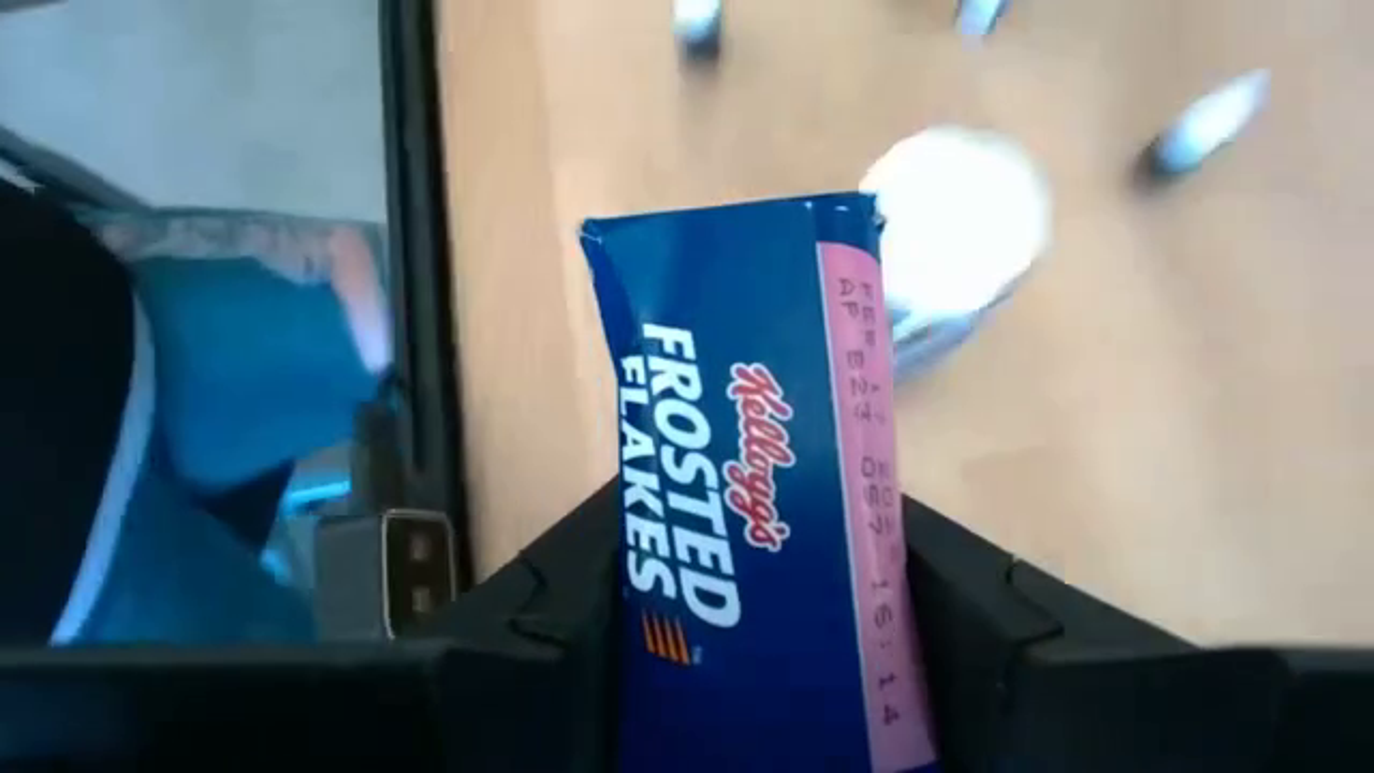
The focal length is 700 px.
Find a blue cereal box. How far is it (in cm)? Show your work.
Position in the image: (769, 668)
Edges: (622, 500), (896, 481)
Apparent size = sqrt((896 - 622)^2 + (500 - 481)^2) = 275 px
Actual size: about 2.9 cm
Distance = focal length * actual size / apparent size = 700 * 2.9 / 275 = 7.4 cm
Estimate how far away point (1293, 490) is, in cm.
24.8
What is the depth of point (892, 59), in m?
0.306
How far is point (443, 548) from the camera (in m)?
0.258
